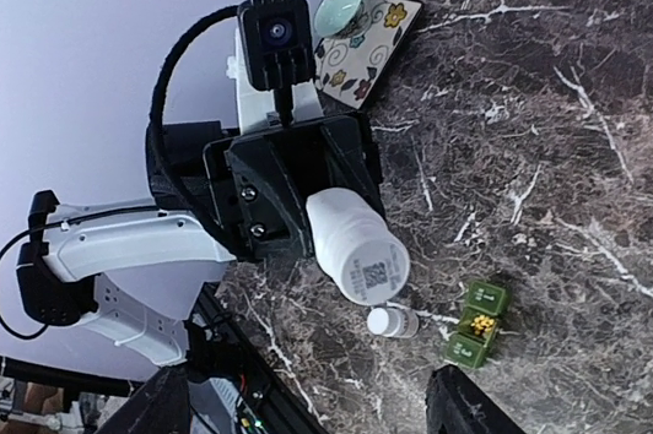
Input: Is the white bottle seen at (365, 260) farther left than the robot hand? Yes or no?
Output: No
Input: To back the gripper away from the green box seen at (485, 297) along the image's horizontal axis, should it move left or right?
Output: Left
Input: Which is it for the green box seen at (485, 297) to reach the white bottle: farther from the camera, or closer to it?
Output: Closer
